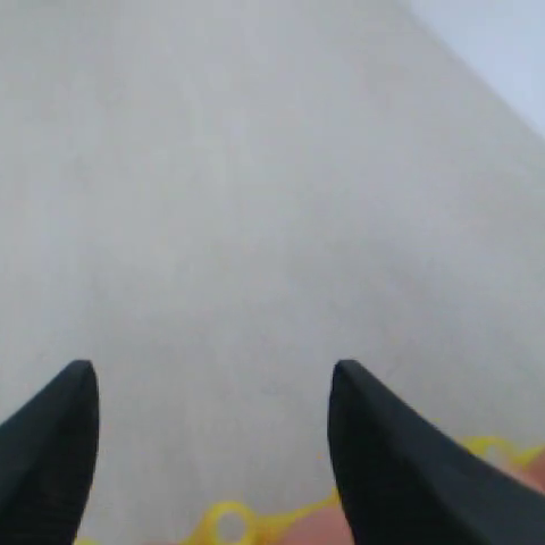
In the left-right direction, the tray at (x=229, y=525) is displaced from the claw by 0.5 cm right.
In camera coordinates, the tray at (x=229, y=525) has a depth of 21.2 cm.
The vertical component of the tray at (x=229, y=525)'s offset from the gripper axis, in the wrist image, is 9.9 cm down.
